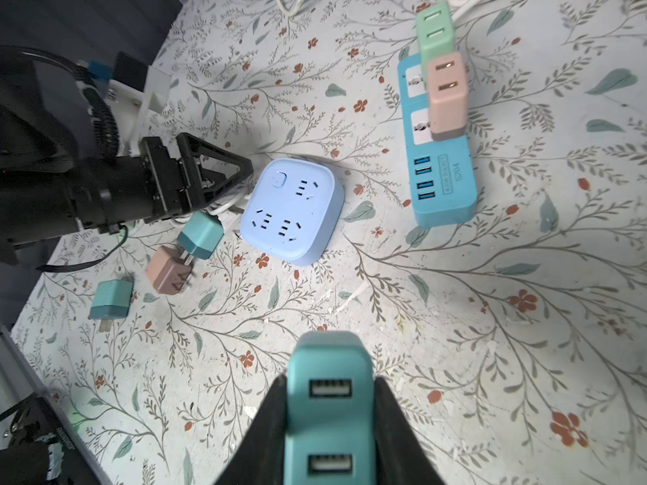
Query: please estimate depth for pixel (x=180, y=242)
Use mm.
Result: 331
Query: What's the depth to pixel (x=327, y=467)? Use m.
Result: 0.077
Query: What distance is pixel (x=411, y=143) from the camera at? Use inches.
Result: 9.4
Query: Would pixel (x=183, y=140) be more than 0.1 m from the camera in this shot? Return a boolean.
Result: true
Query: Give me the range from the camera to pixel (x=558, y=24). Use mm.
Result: 240
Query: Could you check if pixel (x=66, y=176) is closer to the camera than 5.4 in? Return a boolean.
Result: false
